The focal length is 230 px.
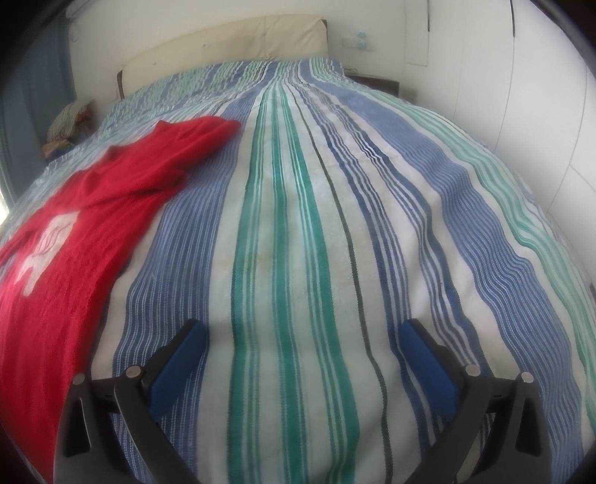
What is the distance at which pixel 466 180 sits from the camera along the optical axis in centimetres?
14.3

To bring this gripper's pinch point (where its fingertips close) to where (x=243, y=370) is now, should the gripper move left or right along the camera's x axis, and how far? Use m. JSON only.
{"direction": "left", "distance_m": 0.023}

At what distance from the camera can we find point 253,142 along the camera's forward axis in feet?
0.730

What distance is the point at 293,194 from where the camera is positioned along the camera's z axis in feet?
0.488

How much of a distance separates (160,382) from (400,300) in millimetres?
97

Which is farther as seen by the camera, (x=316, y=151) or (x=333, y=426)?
(x=316, y=151)

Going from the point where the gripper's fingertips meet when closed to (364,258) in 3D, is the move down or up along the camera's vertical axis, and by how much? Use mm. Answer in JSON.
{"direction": "up", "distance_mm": 35}

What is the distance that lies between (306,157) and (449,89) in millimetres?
1373

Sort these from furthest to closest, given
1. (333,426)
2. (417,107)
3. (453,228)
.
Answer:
(417,107), (453,228), (333,426)

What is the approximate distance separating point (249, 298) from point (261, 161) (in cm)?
13.8

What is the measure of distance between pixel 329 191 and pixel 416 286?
0.272 ft

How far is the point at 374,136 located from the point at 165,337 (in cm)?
23.8

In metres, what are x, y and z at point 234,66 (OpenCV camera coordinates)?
(-0.407, -1.157, 1.003)

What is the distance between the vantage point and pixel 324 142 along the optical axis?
0.202 m

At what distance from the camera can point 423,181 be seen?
0.146 meters

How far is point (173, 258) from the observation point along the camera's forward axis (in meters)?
0.115

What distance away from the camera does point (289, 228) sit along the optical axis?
12.7cm

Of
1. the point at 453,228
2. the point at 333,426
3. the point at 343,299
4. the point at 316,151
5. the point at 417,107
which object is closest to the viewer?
the point at 333,426

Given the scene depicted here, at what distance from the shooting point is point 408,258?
0.346 feet

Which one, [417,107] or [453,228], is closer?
[453,228]

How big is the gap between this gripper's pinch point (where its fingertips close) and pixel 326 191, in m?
0.082

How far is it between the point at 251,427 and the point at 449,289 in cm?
10.3

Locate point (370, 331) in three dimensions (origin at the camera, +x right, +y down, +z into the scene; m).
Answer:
(0.028, 0.030, 0.084)

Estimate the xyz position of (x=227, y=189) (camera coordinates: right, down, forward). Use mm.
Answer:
(-54, -49, 159)

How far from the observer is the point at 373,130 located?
8.39 inches

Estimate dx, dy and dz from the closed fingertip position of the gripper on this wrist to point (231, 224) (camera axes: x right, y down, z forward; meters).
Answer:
(-0.042, -0.055, 0.001)
